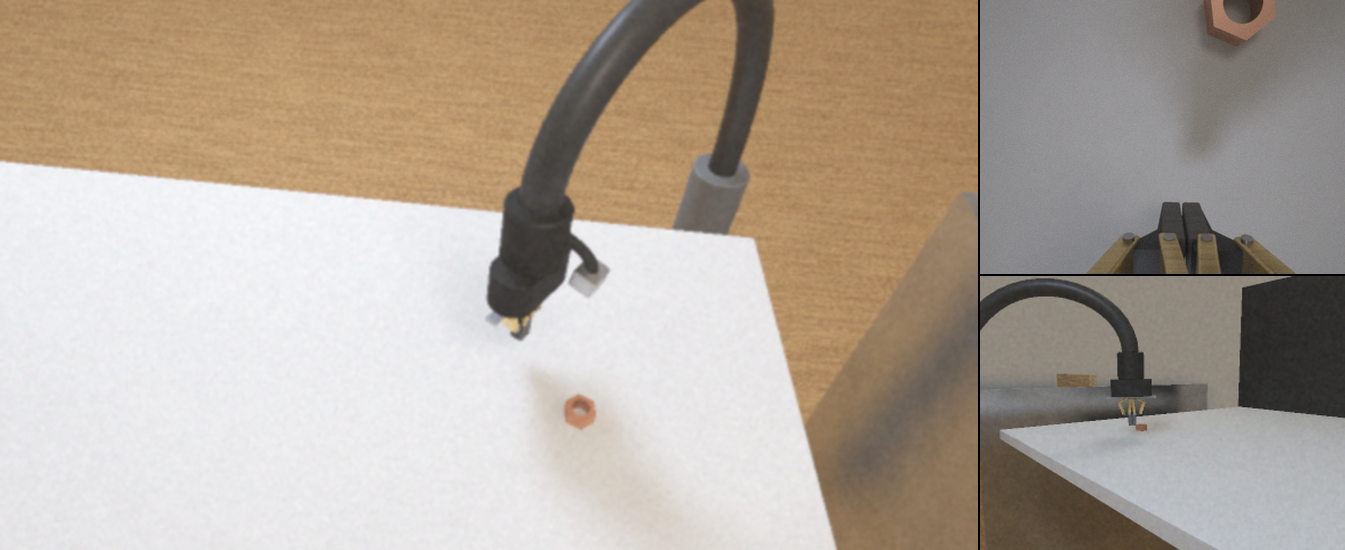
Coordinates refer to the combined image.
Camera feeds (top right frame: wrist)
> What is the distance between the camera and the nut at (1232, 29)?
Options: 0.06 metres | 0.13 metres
0.13 metres
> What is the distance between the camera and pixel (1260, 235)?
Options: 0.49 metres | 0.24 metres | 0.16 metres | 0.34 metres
0.16 metres
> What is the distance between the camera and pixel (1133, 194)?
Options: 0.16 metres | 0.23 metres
0.16 metres
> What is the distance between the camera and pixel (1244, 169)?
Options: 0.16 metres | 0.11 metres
0.16 metres
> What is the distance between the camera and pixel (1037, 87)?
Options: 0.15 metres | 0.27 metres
0.15 metres
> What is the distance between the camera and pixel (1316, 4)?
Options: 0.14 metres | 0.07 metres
0.14 metres
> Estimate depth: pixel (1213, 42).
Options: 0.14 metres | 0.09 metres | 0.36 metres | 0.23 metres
0.14 metres
